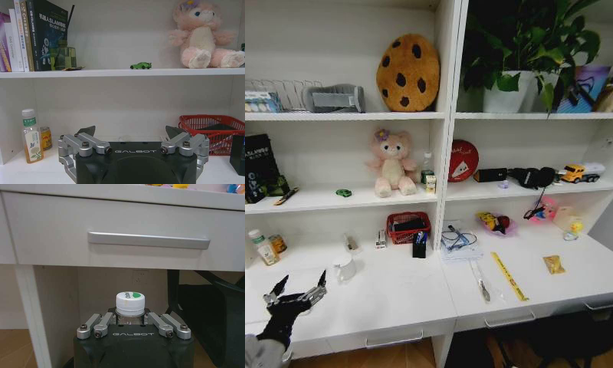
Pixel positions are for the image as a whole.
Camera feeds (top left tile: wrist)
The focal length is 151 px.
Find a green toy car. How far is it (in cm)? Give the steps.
Pixel: (141, 65)
Edges: (130, 65), (151, 65)
Apparent span = 151 − 130 = 21 px
Real span ≈ 7.8 cm
Depth = focal length × real span ÷ apparent span = 151 × 7.8 ÷ 21 = 56.1 cm
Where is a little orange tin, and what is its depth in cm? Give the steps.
Pixel: (46, 138)
Edges: (45, 127), (47, 149)
Apparent span = √((47 − 45)² + (149 − 127)²) = 22 px
Real span ≈ 9.6 cm
Depth = focal length × real span ÷ apparent span = 151 × 9.6 ÷ 22 = 65.9 cm
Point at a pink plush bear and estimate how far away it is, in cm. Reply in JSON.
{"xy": [204, 32], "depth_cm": 55.3}
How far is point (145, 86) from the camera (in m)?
0.717
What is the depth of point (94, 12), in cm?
66.3
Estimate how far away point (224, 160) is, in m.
0.566
